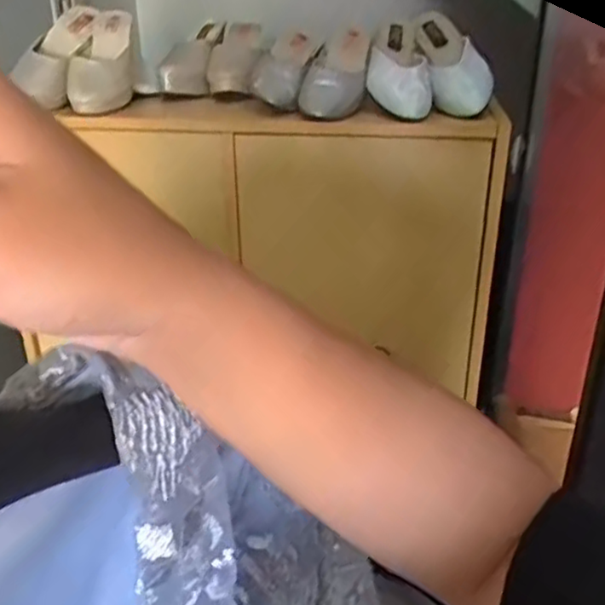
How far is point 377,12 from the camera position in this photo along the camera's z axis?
104.1 centimetres

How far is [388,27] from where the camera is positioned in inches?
40.12

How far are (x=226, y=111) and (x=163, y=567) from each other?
821 millimetres

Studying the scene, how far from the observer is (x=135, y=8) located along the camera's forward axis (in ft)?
7.439

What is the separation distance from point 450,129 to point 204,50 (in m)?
0.482

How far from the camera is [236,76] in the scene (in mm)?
1010

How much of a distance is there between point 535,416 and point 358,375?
1141 mm

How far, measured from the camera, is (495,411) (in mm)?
1328

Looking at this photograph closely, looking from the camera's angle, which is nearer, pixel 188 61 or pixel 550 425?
pixel 188 61

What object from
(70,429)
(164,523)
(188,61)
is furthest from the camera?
(188,61)

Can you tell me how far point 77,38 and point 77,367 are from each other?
37.25 inches

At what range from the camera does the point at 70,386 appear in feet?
0.777

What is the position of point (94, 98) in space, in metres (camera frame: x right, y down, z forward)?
(-0.298, -0.292, 0.939)

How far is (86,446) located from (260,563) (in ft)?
0.499

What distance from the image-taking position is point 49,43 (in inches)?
41.04

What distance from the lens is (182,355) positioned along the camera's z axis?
197 millimetres

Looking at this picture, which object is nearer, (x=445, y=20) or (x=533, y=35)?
(x=445, y=20)

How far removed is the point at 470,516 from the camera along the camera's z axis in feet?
0.837

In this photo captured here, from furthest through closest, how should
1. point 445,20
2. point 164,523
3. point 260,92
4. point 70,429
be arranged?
point 445,20 → point 260,92 → point 164,523 → point 70,429

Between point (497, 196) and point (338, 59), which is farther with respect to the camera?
point (338, 59)

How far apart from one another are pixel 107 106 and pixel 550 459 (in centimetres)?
97.9

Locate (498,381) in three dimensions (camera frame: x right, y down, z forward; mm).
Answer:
(384, 154, 1286)

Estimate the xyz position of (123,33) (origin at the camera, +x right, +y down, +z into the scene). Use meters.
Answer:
(-0.283, -0.423, 1.035)
